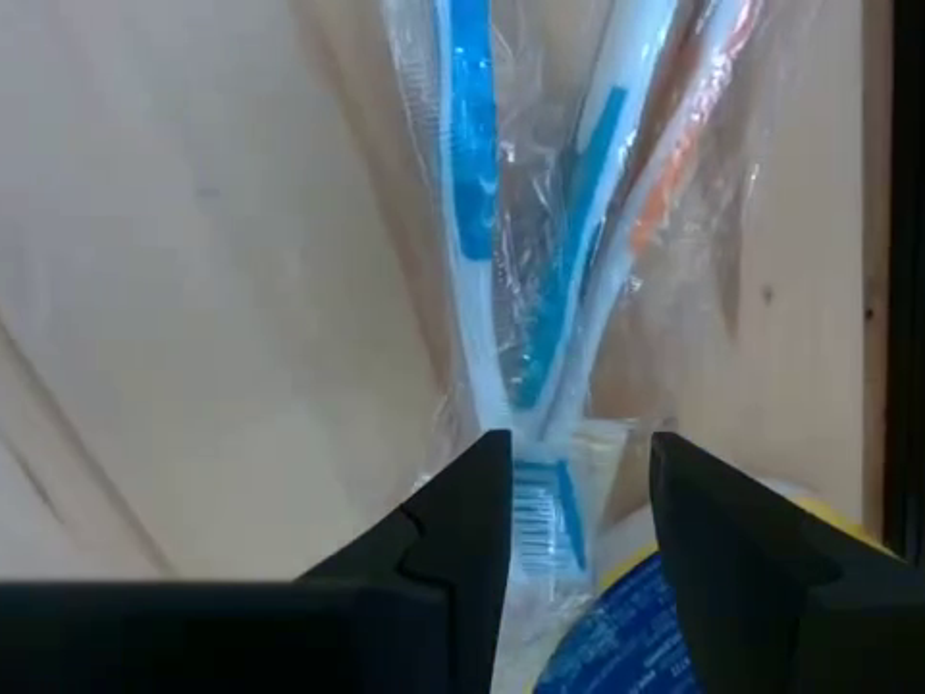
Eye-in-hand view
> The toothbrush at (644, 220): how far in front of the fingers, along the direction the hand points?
Approx. 1.2 inches.
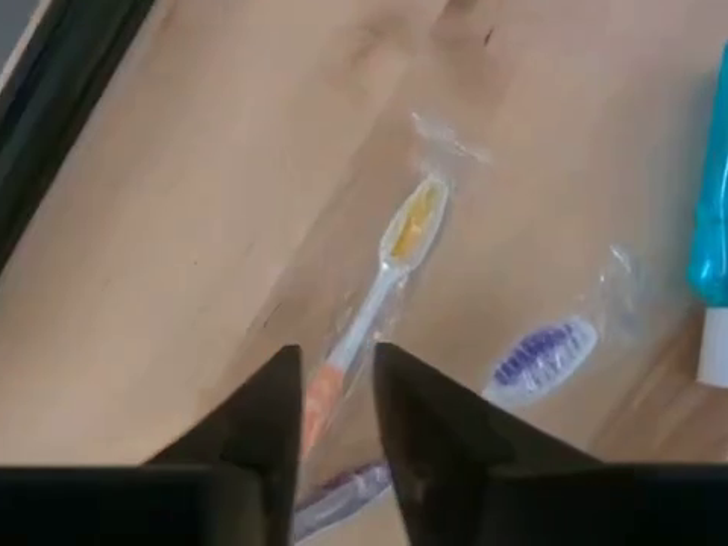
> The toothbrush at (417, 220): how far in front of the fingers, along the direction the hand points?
Approx. 2.0 inches.
